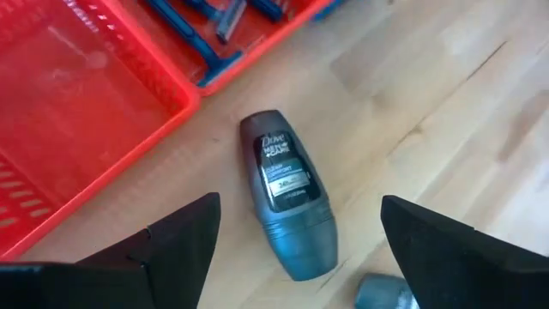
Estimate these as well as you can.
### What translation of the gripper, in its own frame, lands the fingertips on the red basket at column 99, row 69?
left: 0.127 meters, up: 0.047 meters and forward: 0.093 meters

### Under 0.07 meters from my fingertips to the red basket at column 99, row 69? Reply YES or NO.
NO

